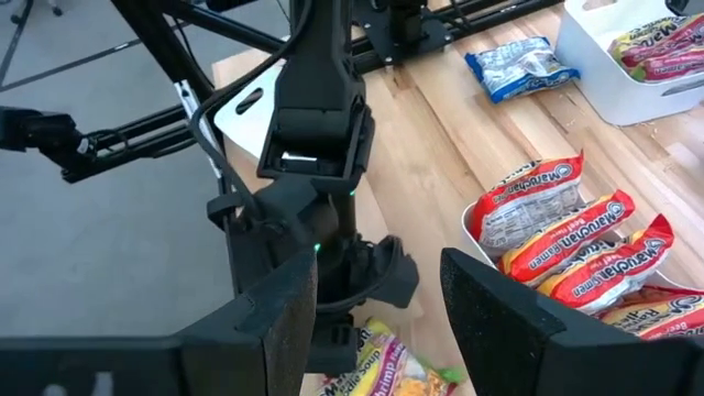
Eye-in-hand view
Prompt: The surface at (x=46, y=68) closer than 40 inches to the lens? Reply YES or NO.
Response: NO

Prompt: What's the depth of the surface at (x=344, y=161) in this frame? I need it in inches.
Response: It's about 10.5 inches away.

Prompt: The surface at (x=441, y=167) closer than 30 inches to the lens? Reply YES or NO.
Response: YES

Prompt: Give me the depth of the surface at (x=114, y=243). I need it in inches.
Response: Depth: 63.1 inches.

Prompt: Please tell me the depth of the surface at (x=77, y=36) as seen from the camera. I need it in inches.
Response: Its depth is about 103.3 inches.

